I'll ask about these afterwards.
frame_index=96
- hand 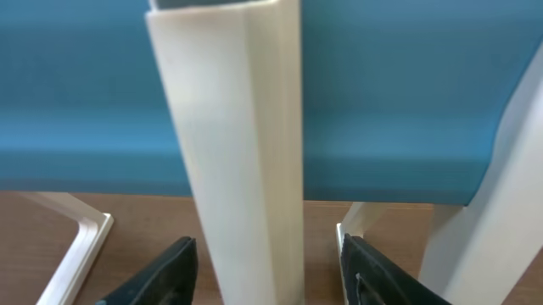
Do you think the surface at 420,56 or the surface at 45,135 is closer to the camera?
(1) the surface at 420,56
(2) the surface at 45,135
(1)
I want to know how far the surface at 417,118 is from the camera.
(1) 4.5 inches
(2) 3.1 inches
(2)
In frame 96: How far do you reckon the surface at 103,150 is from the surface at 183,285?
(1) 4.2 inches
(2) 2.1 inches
(2)
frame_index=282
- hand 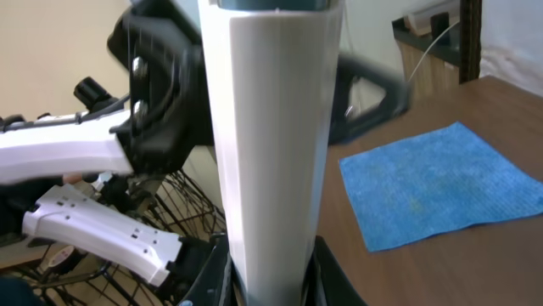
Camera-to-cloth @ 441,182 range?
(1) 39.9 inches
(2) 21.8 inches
(2)
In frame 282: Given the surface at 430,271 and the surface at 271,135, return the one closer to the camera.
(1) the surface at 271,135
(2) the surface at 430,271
(1)
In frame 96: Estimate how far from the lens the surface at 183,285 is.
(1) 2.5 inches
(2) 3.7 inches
(2)
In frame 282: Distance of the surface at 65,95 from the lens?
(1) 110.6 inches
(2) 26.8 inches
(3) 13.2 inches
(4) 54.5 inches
(4)
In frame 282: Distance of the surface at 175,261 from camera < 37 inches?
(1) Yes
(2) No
(1)
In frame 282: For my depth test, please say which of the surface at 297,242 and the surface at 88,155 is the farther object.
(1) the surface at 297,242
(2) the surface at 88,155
(2)
